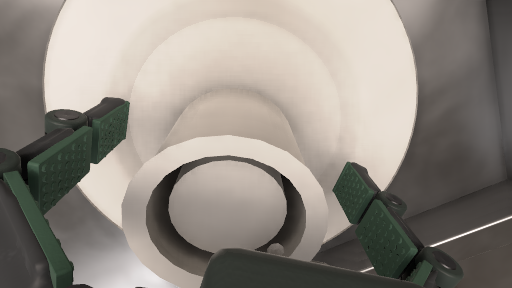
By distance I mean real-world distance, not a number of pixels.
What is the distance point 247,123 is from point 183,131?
0.101 ft

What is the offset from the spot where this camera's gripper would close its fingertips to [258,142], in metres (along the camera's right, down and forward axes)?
(0.011, -0.004, -0.063)

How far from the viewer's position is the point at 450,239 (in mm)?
223

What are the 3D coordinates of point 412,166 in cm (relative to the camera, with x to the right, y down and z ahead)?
(13.4, 1.9, 23.1)

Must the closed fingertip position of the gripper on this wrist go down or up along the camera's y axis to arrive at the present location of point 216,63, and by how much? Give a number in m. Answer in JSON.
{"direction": "up", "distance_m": 0.058}

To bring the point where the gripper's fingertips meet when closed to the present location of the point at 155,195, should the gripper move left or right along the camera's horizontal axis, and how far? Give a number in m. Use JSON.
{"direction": "left", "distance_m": 0.041}

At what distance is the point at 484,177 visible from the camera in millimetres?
239

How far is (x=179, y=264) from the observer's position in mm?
141

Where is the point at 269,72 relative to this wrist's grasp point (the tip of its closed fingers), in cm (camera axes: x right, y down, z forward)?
(1.9, -5.3, 1.5)

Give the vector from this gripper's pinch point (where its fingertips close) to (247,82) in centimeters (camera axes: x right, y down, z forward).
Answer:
(0.4, -4.7, 1.8)

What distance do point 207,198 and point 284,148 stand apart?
0.046m

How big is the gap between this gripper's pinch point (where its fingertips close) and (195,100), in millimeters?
49

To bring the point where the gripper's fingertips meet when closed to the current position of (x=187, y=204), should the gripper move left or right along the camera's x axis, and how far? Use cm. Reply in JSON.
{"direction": "left", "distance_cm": 2.4}

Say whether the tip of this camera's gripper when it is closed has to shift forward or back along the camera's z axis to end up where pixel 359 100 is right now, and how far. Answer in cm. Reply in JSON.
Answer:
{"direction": "forward", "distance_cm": 1.9}

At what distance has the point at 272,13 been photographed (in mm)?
168

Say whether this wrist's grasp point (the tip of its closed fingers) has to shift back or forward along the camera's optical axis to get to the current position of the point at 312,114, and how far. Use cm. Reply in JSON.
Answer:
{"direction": "forward", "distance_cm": 3.0}

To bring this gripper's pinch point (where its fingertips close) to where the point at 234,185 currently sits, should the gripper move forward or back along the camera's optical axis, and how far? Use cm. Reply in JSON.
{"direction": "back", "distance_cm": 4.1}

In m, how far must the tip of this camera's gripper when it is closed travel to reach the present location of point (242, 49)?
0.067

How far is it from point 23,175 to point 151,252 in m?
0.065

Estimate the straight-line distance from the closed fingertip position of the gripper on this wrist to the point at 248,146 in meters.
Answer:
0.063
